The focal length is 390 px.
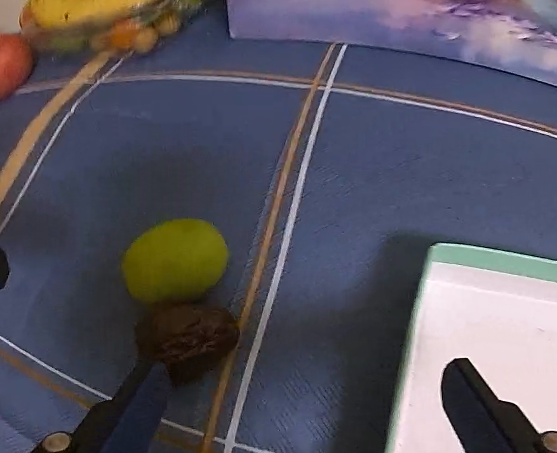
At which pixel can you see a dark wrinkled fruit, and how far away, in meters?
[187, 339], 0.147 meters

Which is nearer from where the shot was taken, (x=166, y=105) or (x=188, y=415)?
(x=188, y=415)

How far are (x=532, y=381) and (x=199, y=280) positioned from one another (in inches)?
6.27

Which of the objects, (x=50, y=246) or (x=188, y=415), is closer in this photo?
(x=188, y=415)

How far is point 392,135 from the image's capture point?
0.227 m

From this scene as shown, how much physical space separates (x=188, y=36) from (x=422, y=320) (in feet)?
1.041

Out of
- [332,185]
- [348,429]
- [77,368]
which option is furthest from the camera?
[332,185]

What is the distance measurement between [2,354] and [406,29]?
35.9 cm

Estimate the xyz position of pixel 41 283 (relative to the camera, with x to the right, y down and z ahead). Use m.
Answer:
(-0.140, 0.030, 0.198)

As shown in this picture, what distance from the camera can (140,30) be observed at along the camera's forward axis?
307 mm

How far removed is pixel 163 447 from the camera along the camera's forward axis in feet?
0.477

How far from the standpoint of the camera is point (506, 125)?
0.227 metres

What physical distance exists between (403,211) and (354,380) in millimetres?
91

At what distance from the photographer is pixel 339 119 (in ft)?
0.781

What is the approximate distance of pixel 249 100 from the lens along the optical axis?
0.258 metres

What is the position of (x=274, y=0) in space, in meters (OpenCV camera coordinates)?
(-0.006, -0.187, 0.283)

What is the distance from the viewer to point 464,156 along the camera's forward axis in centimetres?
21.3

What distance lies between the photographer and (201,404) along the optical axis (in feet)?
0.511
